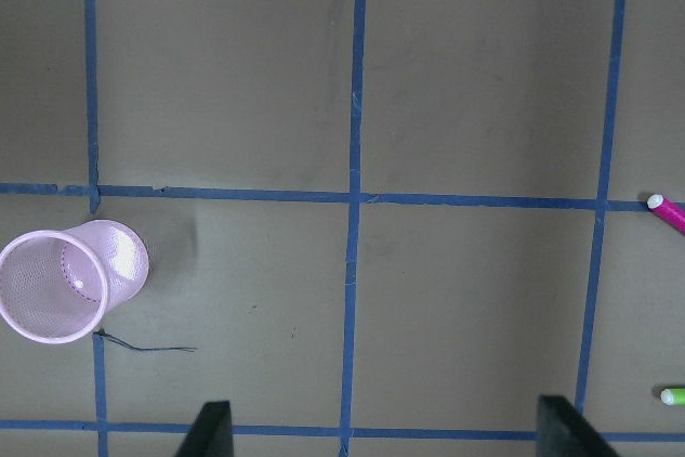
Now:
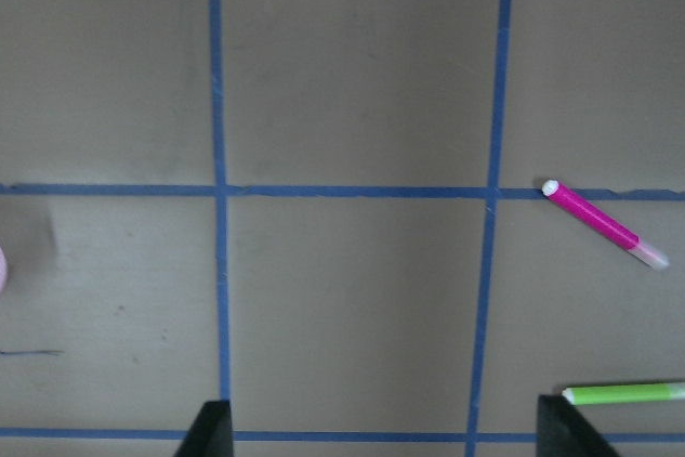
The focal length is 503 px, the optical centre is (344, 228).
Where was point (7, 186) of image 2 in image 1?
[156, 190]
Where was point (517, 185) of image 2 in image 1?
[624, 198]
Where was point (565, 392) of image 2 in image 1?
[664, 393]
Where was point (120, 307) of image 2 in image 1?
[253, 305]
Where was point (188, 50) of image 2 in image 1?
[334, 70]
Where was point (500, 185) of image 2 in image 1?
[609, 198]
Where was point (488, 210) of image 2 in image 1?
[598, 221]
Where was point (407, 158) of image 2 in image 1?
[526, 171]
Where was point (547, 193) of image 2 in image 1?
[651, 206]
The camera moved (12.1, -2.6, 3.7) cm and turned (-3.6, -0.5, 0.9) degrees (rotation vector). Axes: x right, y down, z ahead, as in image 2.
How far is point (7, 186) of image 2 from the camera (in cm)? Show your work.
Same point in image 1: (156, 190)
Lens distortion: small
With the camera's turn undone = (156, 190) rotated by (3.6, 0.5, -0.9) degrees = (159, 161)
Shift in x = 159 − 7 = 152 px
Pixels from centre = 159 − 344 = -185 px
Depth = (focal length × move right − pixels from centre × move ahead) ÷ shift = (503 × 12.1 − (-185) × 3.7) ÷ 152 = (6086.3 − (-684.5)) ÷ 152 = 6770.8 ÷ 152 = 44.5 cm
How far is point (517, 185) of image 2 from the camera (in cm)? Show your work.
Same point in image 1: (624, 198)
Lens distortion: small
With the camera's turn undone = (624, 198) rotated by (3.6, 0.5, -0.9) degrees = (631, 161)
Shift in x = 631 − 517 = 114 px
Pixels from centre = 631 − 344 = 287 px
Depth = (focal length × move right − pixels from centre × move ahead) ÷ shift = (503 × 12.1 − 287 × 3.7) ÷ 114 = (6086.3 − 1061.9) ÷ 114 = 5024.4 ÷ 114 = 44.1 cm
